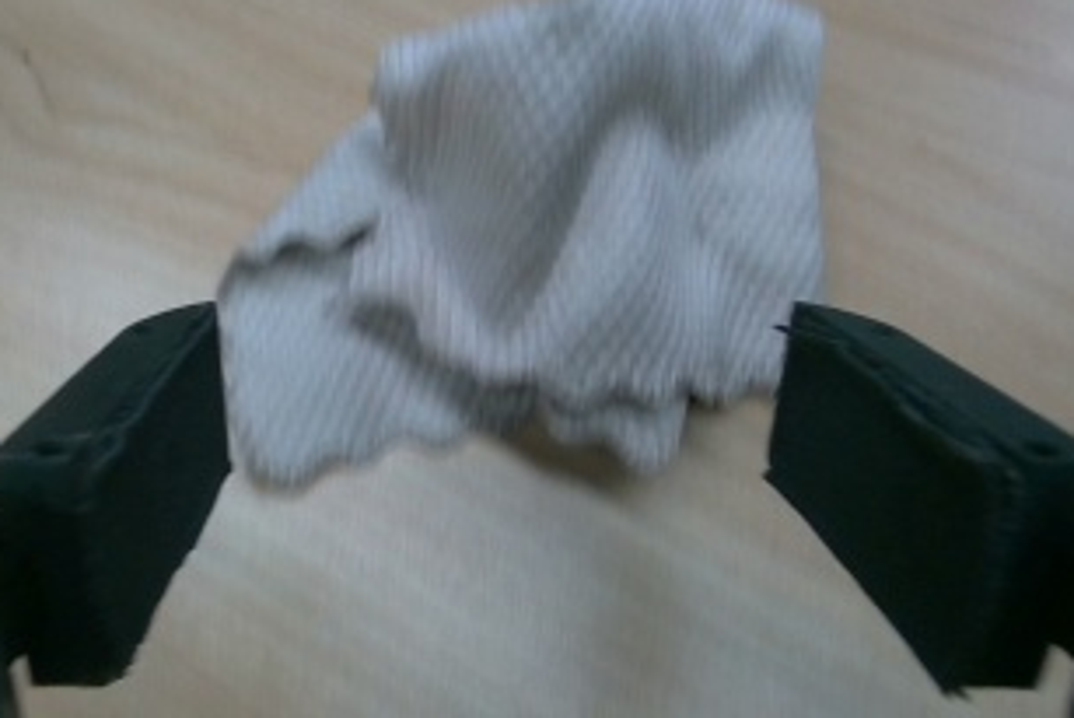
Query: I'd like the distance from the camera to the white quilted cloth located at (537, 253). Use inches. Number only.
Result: 5.1
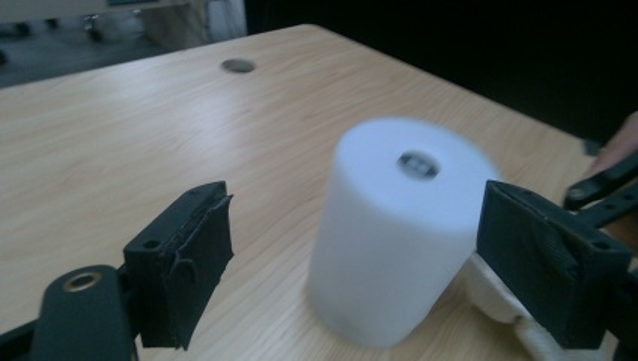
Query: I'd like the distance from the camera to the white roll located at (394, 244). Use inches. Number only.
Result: 5.6
